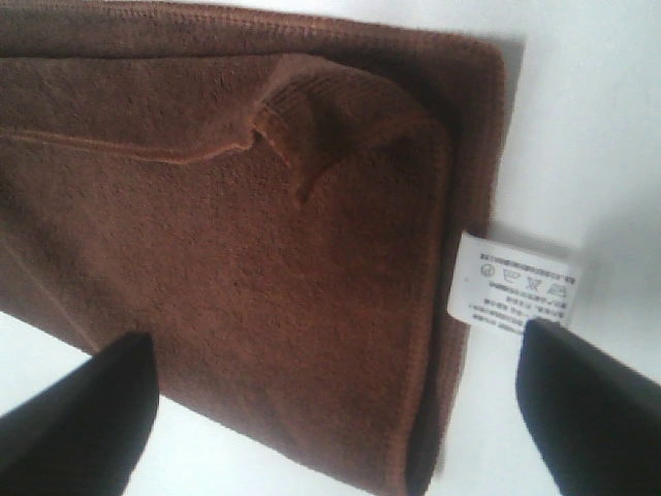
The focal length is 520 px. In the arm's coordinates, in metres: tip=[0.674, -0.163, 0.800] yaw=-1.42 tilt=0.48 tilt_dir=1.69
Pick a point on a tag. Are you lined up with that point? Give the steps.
Tag: pixel (508, 300)
Spot straight below the gripper: (404, 277)
Offset right in the picture ≈ 0.033 m
Offset up in the picture ≈ 0.001 m
Picture right, in the arm's axes = (cos(yaw), sin(yaw)) = (cos(-1.42), sin(-1.42)) = (0.150, -0.989)
Picture up, in the arm's axes = (-sin(yaw), cos(yaw)) = (0.989, 0.150)
Move = offset right × picture right + offset up × picture up = 0.033 × (0.150, -0.989) + 0.001 × (0.989, 0.150) = (0.006, -0.032) m
Goal = tip + move = (0.674, -0.163) + (0.006, -0.032) = (0.680, -0.195) m
Distance to move = √(0.006² + (-0.032)²) = 0.033 m
Lined up (within 0.02 m)? 0.033 ≥ 0.02, so no
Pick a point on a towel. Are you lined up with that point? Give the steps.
Towel: pixel (249, 188)
Spot straight below the gripper: (404, 277)
Offset right in the picture ≈ -0.061 m
Offset up in the picture ≈ 0.019 m
Picture right, in the arm's axes = (cos(yaw), sin(yaw)) = (cos(-1.42), sin(-1.42)) = (0.150, -0.989)
Picture up, in the arm's axes = (-sin(yaw), cos(yaw)) = (0.989, 0.150)
Move = offset right × picture right + offset up × picture up = -0.061 × (0.150, -0.989) + 0.019 × (0.989, 0.150) = (0.010, 0.063) m
Goal = tip + move = (0.674, -0.163) + (0.010, 0.063) = (0.684, -0.100) m
Distance to move = √(0.010² + 0.063²) = 0.064 m
Lined up (within 0.02 m)? 0.064 ≥ 0.02, so no
